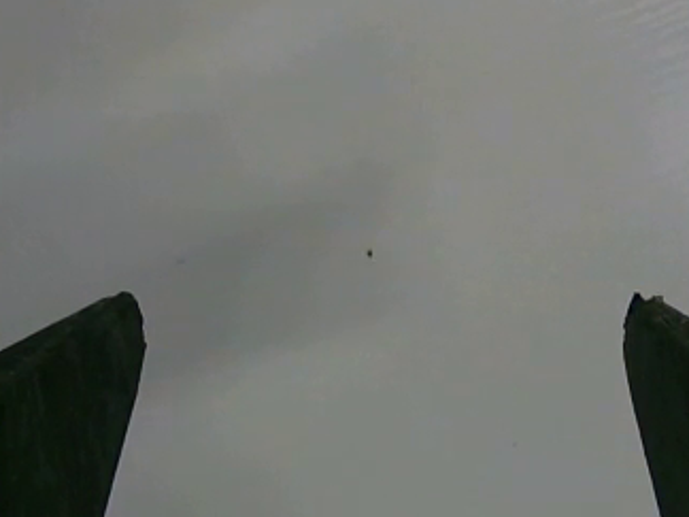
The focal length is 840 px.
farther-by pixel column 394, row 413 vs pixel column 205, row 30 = 0.06 m
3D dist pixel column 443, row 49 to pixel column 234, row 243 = 0.10 m
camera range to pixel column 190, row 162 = 0.27 m
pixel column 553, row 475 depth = 0.32 m
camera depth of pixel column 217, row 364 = 0.31 m
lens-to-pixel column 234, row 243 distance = 0.29 m
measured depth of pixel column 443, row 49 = 0.26 m
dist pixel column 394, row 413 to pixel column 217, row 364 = 0.07 m
